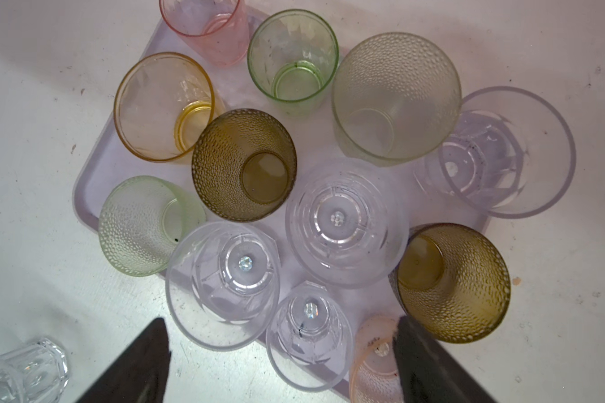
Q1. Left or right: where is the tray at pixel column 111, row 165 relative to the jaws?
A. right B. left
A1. B.

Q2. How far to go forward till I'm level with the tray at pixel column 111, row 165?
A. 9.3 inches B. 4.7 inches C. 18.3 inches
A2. A.

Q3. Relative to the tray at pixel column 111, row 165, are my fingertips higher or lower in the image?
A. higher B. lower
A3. B.

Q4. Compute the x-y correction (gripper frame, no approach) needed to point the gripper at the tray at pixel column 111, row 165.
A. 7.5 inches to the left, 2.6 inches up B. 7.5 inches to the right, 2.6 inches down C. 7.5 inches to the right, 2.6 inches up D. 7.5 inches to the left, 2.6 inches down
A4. D.

